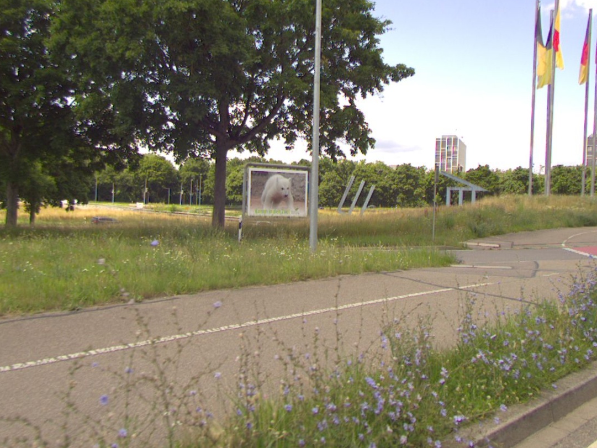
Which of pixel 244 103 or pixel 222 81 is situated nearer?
pixel 222 81

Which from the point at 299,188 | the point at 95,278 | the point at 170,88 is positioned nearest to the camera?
the point at 95,278

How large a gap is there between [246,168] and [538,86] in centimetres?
3012

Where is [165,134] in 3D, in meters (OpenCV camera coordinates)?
(-6.21, -4.04, 25.16)

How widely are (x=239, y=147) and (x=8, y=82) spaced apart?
11.5 m

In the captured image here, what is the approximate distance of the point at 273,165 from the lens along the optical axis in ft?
197

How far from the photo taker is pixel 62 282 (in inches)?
251

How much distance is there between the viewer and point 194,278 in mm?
7063

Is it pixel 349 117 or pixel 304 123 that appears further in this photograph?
pixel 304 123

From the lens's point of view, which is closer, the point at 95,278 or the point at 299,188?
the point at 95,278

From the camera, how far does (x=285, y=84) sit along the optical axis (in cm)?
1902

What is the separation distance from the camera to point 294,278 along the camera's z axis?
26.4ft

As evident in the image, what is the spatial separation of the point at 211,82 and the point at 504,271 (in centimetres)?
1168

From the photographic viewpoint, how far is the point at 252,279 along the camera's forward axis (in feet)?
24.8

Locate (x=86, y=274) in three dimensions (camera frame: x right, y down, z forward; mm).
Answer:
(-2874, 665, 7294)

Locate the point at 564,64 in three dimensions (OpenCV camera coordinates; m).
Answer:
(23.53, -13.66, 49.66)

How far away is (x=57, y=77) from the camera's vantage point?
73.9 feet

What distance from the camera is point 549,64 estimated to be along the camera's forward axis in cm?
5662

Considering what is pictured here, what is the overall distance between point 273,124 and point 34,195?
125 feet

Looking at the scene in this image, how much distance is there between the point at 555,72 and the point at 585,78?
20.6ft

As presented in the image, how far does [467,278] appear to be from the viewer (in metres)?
9.18

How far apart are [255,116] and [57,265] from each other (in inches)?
754

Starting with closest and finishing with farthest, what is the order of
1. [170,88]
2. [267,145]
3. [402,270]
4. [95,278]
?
[95,278] → [402,270] → [170,88] → [267,145]
